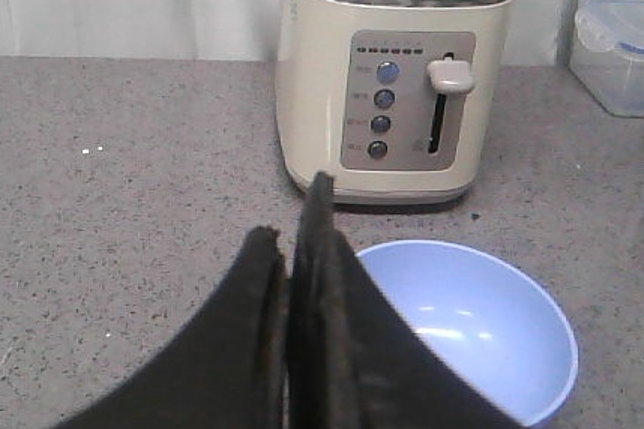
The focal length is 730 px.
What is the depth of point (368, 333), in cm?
8.4
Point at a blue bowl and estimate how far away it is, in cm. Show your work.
Position in the image: (487, 320)
Edge pixels: (408, 240), (566, 398)
Apparent size = √((566 - 408)² + (398 - 240)²) = 223 px
Physical size ≈ 12.5 cm
Depth = focal length · physical size / apparent size = 730 · 12.5 / 223 = 40.9 cm
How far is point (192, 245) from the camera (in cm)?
51.6
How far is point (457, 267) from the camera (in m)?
0.441
